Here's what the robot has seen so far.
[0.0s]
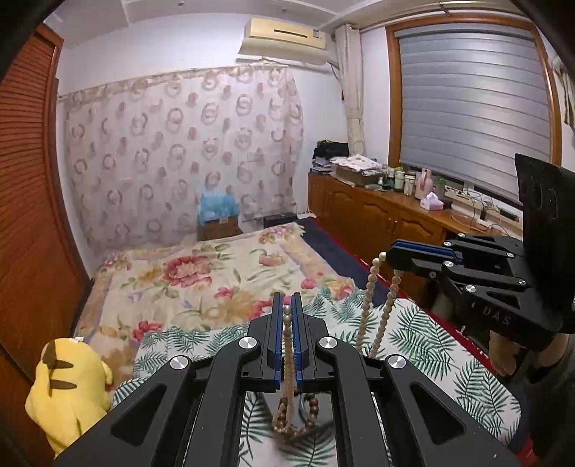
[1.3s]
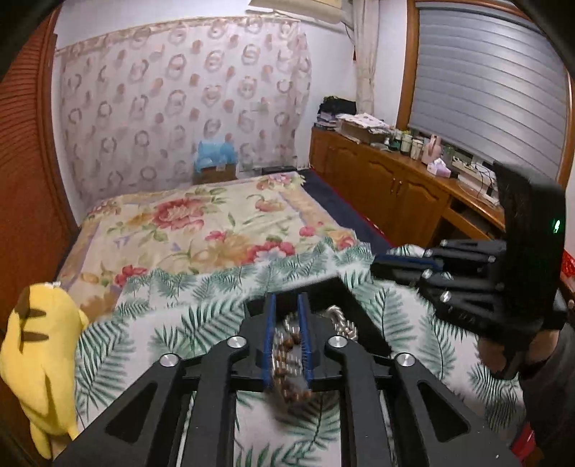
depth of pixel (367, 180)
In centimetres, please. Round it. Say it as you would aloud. One hundred fifty-eight centimetres
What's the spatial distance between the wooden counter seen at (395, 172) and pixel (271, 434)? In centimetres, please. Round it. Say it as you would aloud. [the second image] One hundred fifty-six centimetres
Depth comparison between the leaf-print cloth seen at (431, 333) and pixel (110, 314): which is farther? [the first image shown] Pixel (110, 314)
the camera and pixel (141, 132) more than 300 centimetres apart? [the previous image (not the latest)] No
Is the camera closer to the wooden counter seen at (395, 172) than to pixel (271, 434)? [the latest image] No
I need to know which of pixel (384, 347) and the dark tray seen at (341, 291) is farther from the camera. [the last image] The dark tray seen at (341, 291)
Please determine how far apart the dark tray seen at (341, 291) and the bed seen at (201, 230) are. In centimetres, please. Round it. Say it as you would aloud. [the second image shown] Seventy-seven centimetres
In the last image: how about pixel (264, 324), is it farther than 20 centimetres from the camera No
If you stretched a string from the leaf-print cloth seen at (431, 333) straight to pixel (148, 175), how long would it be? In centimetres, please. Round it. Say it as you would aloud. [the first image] Two hundred eight centimetres
